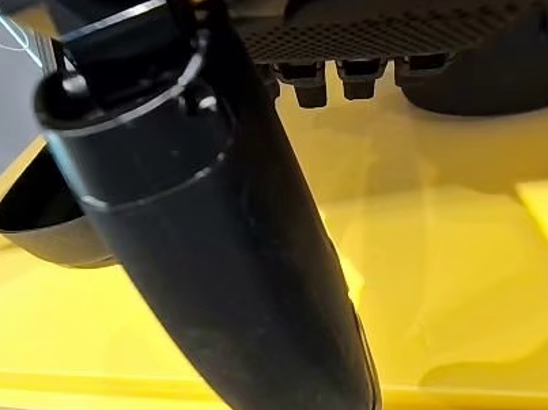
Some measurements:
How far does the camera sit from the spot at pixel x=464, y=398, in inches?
5.7 inches.
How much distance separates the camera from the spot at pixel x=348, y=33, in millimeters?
69 millimeters.
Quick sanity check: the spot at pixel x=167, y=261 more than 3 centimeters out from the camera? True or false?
True.
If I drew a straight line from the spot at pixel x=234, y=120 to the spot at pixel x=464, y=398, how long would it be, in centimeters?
14.5 centimeters.
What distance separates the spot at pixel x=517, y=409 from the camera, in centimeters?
13.7 centimeters.
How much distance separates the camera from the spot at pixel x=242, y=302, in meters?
0.062 meters.
